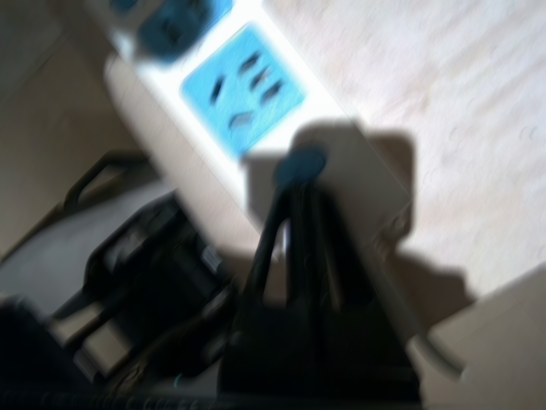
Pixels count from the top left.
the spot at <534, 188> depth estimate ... 13.7 cm
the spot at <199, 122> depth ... 14.7 cm
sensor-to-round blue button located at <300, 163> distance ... 14.0 cm
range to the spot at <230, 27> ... 14.0 cm
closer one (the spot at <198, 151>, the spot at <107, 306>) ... The spot at <198, 151>
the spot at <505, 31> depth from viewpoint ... 13.3 cm
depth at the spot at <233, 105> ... 14.3 cm
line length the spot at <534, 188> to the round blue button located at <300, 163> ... 8.8 cm
